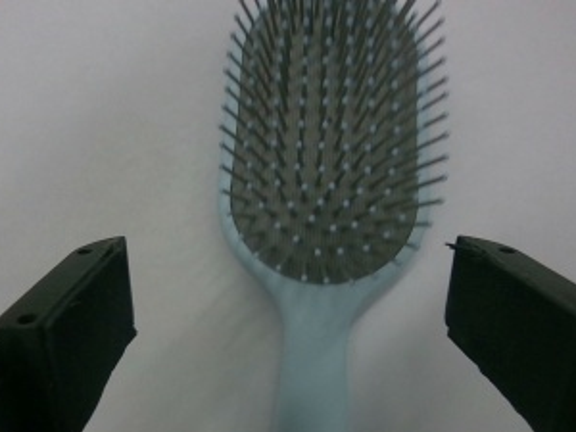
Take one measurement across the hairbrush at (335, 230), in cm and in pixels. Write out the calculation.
Physical span ≈ 7.6 cm
Edges: (223, 230), (427, 230)
Apparent span = 427 − 223 = 204 px
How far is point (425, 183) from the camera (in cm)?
15.6
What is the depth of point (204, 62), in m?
0.17
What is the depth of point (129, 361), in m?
0.15
